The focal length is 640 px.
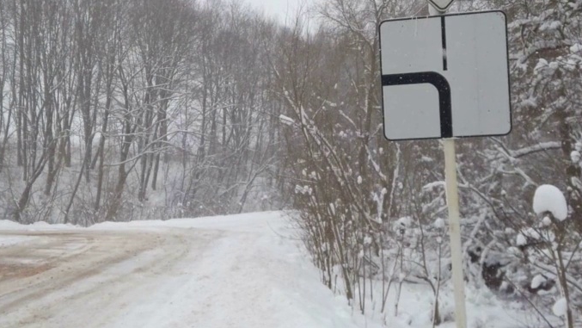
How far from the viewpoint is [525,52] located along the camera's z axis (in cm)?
921

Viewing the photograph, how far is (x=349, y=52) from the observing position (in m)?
13.5

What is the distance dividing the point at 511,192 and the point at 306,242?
340cm

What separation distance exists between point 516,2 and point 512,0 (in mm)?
210

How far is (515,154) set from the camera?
982cm

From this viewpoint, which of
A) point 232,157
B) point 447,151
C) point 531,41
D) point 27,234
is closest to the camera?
point 447,151

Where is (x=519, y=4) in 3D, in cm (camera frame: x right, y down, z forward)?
(318, -224, 917)

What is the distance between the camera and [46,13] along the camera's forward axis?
33.0 m

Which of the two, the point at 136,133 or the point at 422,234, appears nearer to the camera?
the point at 422,234

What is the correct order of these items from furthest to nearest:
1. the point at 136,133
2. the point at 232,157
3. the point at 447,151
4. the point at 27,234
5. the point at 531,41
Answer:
the point at 232,157, the point at 136,133, the point at 27,234, the point at 531,41, the point at 447,151

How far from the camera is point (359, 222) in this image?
7978 mm

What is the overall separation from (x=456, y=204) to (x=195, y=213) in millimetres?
30670

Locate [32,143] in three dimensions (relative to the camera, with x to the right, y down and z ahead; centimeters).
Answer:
(-1365, -108, 3262)

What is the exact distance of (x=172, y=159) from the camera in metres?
38.2

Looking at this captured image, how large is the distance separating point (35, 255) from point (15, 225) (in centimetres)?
1288

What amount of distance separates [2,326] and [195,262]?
4738 millimetres

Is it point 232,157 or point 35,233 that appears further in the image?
point 232,157

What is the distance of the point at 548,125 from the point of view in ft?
30.9

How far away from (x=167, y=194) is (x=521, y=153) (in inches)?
1112

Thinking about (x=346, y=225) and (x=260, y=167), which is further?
(x=260, y=167)

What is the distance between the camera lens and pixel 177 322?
5055mm

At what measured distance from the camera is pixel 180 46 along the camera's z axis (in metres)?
35.8

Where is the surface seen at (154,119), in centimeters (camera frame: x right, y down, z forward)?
(-764, -249, 3502)
